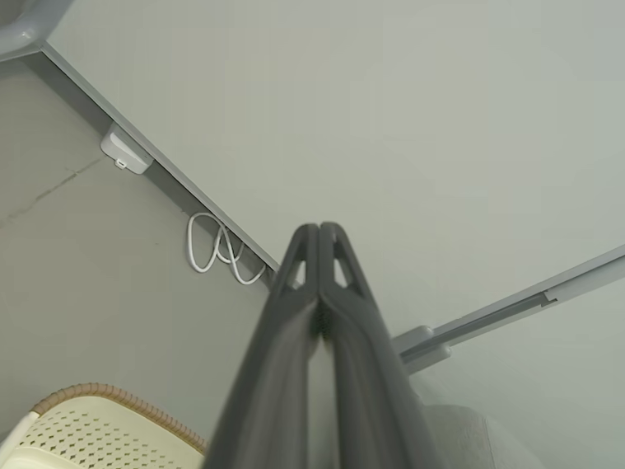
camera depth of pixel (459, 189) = 72.4 centimeters.
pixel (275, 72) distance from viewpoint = 65.0 centimeters.
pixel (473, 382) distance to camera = 102.3 centimeters.
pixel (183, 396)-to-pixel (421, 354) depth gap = 33.3 centimeters.
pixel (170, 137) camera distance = 74.3 centimeters.
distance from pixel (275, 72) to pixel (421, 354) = 72.7 centimeters.
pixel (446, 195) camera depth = 73.4 centimeters.
